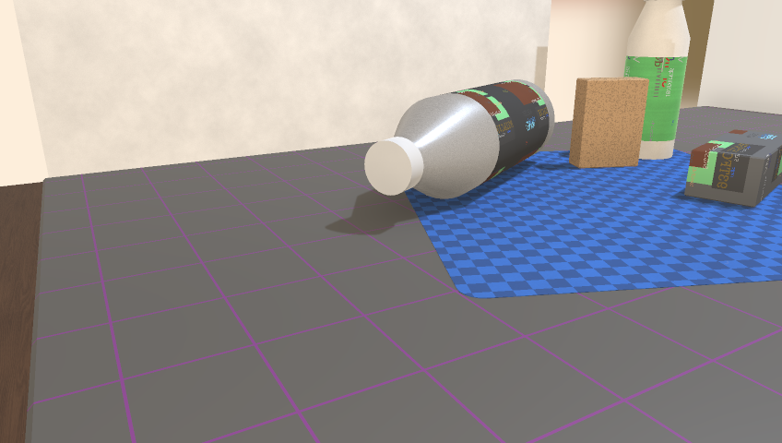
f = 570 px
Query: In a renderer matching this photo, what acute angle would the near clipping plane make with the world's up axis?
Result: 19 degrees.
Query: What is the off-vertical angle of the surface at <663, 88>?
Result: 0 degrees.
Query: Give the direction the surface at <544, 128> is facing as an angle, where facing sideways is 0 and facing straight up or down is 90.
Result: 2 degrees.
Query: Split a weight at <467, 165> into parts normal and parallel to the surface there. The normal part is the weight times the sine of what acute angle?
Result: 11 degrees.
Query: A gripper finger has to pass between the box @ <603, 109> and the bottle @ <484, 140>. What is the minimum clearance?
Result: 14 mm.
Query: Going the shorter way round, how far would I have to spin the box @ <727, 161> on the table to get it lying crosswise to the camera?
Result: 47 degrees.
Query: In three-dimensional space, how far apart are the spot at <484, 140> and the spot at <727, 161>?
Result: 150 mm.
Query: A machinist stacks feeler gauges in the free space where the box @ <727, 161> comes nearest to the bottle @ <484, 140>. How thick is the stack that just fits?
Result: 102 mm.
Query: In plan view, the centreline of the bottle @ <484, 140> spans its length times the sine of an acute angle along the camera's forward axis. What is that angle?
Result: 59 degrees.
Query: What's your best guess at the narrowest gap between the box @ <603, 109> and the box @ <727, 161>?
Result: 54 mm.
